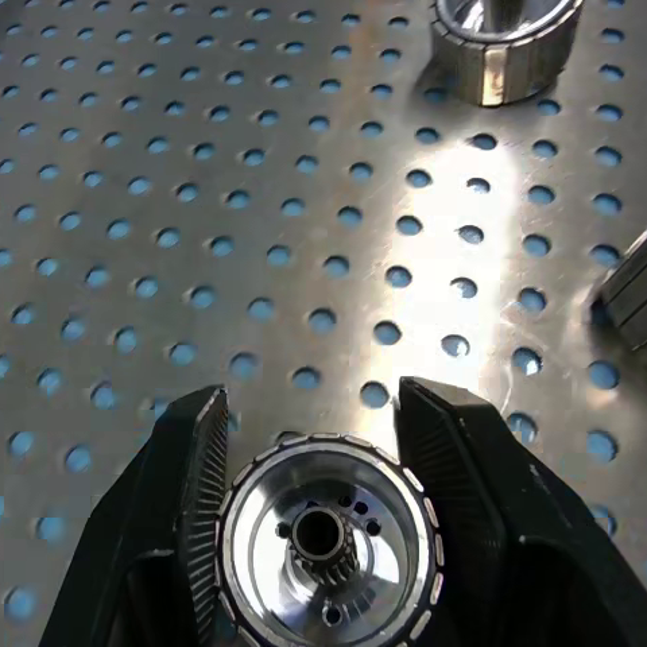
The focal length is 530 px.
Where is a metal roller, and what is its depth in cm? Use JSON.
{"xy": [503, 50], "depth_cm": 13.5}
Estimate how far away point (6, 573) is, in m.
0.115
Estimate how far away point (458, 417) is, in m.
0.087
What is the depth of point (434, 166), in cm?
14.5
